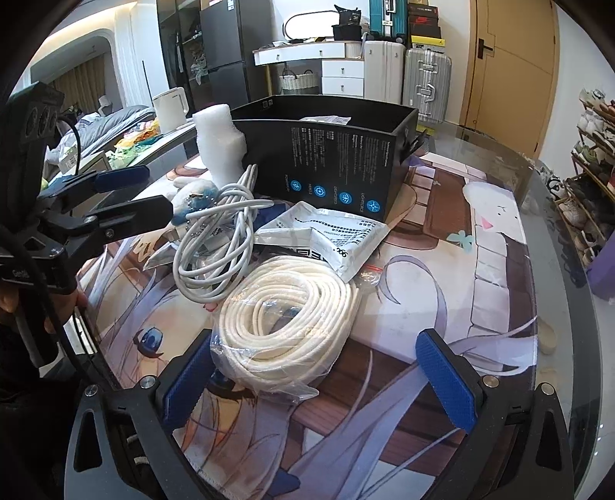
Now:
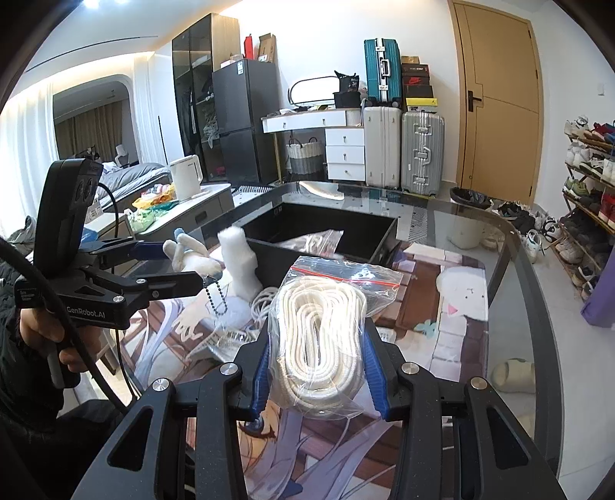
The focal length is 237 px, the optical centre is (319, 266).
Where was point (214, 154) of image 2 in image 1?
[203, 91]
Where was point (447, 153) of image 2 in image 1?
[452, 95]
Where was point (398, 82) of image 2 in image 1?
[404, 19]
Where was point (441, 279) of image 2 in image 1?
[467, 190]
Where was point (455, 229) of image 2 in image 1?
[472, 151]
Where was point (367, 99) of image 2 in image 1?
[368, 33]
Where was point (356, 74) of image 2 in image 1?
[358, 8]
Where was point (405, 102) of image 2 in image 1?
[410, 40]
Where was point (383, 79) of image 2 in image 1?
[388, 15]
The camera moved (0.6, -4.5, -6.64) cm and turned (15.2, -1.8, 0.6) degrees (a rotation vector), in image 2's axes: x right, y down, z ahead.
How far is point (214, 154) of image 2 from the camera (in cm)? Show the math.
Same point in image 1: (203, 91)
Lens distortion: too large to triangulate
Estimated depth ≈ 241.2 cm
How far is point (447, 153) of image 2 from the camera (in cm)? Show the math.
Same point in image 1: (452, 95)
Lens distortion: too large to triangulate
Estimated depth ≈ 185.7 cm
